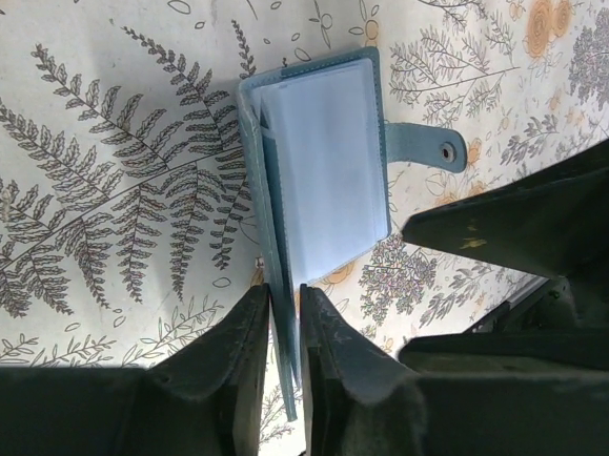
distance from camera to the point at (234, 34)	0.175 metres.
the point at (459, 137) z-depth	0.205 metres.
the point at (340, 105) or the point at (5, 70) farther away	The point at (340, 105).
point-to-point distance the point at (5, 70)–the point at (73, 184)	0.038 metres.
the point at (214, 154) observed depth	0.181 metres.
the point at (320, 309) camera depth	0.116 metres.
the point at (73, 184) distance to camera	0.147 metres.
the point at (214, 154) ↔ the point at (320, 309) distance	0.091 metres.
